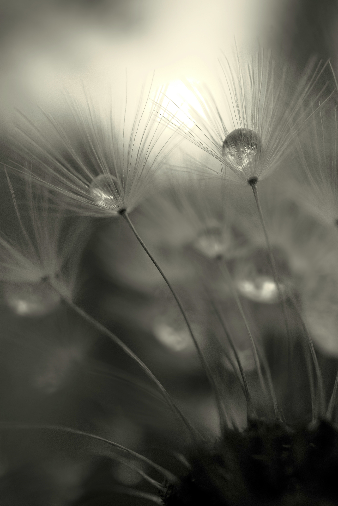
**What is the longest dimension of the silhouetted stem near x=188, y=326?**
close to 1.1 cm

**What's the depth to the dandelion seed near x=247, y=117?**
About 1.9 cm.

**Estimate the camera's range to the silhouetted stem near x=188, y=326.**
Maybe 2.0 cm.

